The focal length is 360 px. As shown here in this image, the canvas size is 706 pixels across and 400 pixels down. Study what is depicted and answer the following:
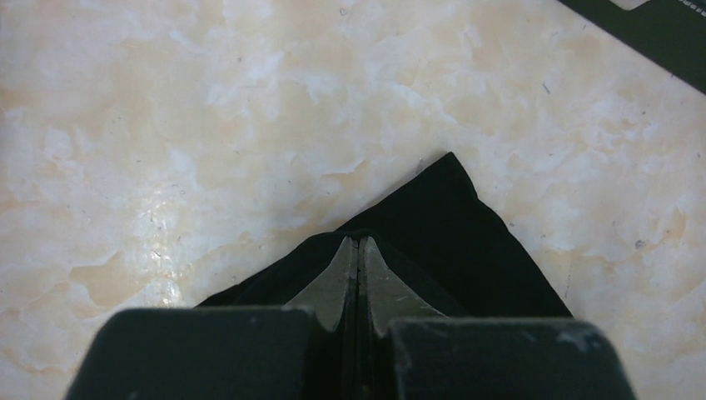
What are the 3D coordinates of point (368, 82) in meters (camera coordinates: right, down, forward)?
(0.005, -0.068, 0.207)

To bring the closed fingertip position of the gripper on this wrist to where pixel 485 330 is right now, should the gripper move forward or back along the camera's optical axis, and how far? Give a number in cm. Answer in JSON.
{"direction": "back", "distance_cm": 11.5}

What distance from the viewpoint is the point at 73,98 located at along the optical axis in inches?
7.58

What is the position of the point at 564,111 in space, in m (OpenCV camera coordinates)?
(0.126, -0.054, 0.219)

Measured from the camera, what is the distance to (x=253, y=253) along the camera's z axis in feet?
0.68

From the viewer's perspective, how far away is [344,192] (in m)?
0.21

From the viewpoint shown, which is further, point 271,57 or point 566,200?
point 566,200

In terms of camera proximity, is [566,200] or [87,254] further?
[566,200]

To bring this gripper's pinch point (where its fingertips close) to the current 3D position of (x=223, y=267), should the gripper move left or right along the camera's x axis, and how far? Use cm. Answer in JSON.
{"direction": "left", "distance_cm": 7.8}

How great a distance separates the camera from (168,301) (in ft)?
0.67

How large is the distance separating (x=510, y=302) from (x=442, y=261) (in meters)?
0.05

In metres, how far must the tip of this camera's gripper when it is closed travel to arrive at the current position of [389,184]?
0.07

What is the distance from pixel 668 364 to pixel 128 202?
356 mm

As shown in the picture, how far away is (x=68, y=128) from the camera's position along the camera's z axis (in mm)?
193

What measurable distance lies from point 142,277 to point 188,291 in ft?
0.09

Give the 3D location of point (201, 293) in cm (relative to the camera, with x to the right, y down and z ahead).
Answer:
(-9.1, 5.4, 20.7)

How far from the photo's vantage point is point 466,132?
21.4cm

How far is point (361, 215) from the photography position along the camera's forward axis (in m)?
0.21

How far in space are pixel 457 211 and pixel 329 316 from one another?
15.4 centimetres

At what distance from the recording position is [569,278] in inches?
8.96

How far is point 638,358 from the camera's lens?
0.777ft

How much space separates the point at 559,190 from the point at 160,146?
0.24 metres

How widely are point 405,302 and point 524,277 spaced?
0.536ft

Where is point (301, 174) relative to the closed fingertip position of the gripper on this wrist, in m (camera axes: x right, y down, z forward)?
(-0.033, -0.034, 0.058)
